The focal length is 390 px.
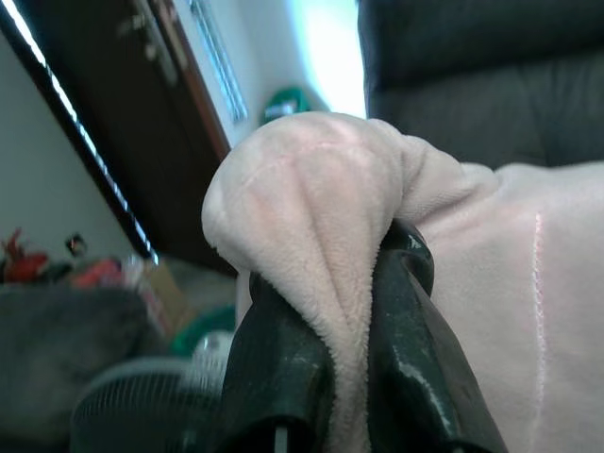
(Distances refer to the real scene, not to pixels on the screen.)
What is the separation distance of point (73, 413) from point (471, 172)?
2.120ft

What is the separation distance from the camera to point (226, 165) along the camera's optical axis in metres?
0.077

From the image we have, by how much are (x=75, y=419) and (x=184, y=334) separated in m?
0.442

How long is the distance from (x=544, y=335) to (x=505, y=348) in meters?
0.010

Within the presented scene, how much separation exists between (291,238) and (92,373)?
2.222 ft

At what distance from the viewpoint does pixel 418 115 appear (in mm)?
719

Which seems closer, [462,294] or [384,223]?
[384,223]

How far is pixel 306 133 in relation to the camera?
7.6 cm

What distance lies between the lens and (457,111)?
0.689 m

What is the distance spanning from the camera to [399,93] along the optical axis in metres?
0.744

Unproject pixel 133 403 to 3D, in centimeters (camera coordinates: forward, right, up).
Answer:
(53.3, -24.0, -25.8)

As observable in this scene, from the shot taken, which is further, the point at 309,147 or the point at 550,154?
the point at 550,154

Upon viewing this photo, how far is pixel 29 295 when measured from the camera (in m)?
0.773

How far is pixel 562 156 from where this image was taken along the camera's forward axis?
64.5 centimetres

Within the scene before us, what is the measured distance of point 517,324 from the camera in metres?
0.097

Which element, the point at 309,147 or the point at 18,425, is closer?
the point at 309,147

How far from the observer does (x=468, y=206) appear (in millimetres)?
114

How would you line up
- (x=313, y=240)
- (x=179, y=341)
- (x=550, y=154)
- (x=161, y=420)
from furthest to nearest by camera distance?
(x=179, y=341) > (x=550, y=154) > (x=161, y=420) > (x=313, y=240)

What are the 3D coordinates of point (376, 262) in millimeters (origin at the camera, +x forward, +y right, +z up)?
(69, 13, -8)

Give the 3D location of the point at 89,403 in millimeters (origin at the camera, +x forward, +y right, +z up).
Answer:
(526, -298, -255)

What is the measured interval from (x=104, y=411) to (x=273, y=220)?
0.596 m

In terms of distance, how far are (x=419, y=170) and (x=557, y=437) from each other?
2.81 inches

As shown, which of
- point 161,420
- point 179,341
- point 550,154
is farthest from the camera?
point 179,341
